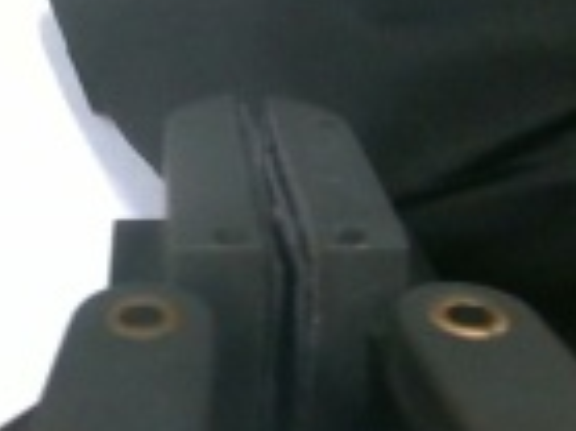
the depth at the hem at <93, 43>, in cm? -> Looks like 13.1 centimetres.
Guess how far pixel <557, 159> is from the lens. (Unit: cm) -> Depth: 12.2 centimetres.
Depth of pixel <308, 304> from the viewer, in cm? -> That's 8.2 centimetres.
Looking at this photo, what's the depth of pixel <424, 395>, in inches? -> It's 2.7 inches away.
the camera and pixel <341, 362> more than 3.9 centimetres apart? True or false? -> True.
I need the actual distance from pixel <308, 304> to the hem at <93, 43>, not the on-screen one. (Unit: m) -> 0.067 metres or so.
